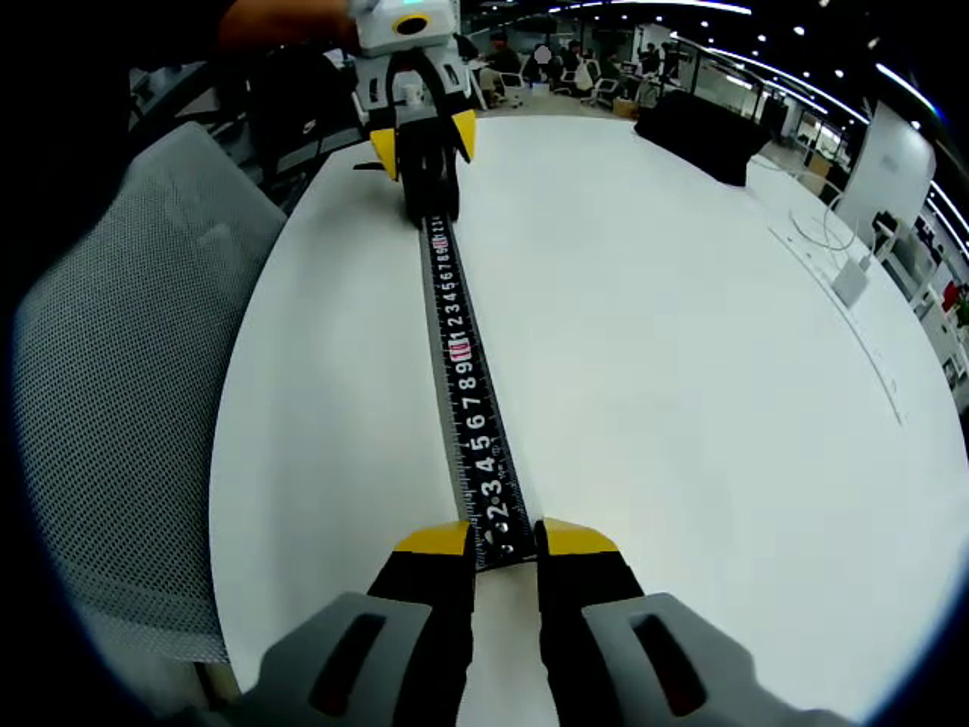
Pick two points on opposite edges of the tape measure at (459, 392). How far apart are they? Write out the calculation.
Real size ≈ 2.7 cm
Opposite edges: (438, 398), (491, 384)
Size in the image = √((491 − 438)² + (398 − 384)²) = 55 px
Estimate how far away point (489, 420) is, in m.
0.144
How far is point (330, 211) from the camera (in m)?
0.286
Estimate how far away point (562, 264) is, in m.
0.213
